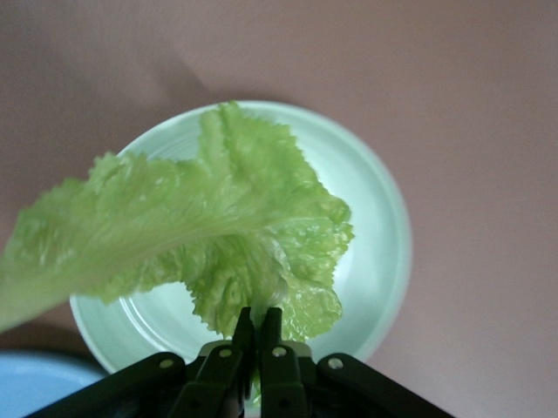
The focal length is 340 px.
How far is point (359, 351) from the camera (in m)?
0.230
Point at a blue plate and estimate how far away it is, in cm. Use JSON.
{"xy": [36, 379], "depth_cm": 19.9}
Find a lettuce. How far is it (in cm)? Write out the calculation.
Location: (239, 222)
Edges: (20, 212), (349, 224)
Size in the image = sqrt((349 - 20)^2 + (224 - 212)^2) = 329 px
True size: about 16.5 cm
Depth = focal length * true size / size in the image = 340 * 16.5 / 329 = 17.1 cm
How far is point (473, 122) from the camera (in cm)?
23.0
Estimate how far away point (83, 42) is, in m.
0.172
